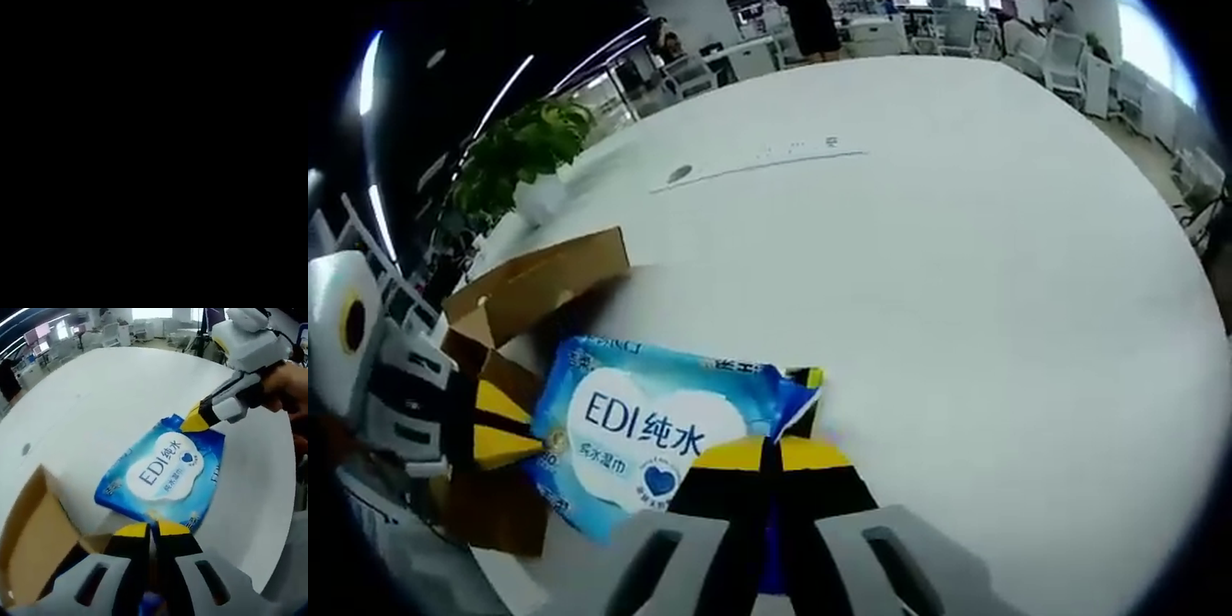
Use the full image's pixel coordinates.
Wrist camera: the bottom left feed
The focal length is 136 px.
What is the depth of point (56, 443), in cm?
23.8
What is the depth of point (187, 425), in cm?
18.0
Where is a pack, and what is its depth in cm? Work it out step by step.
Position in the image: (164, 471)
Edges: (123, 453), (214, 492)
Size in pixels = sqrt((214 - 123)^2 + (492 - 453)^2) = 99 px
Actual size ≈ 12.2 cm
Depth = focal length * actual size / size in pixels = 136 * 12.2 / 99 = 16.8 cm
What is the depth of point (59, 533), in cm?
13.9
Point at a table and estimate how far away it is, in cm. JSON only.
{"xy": [117, 391], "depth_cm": 31.0}
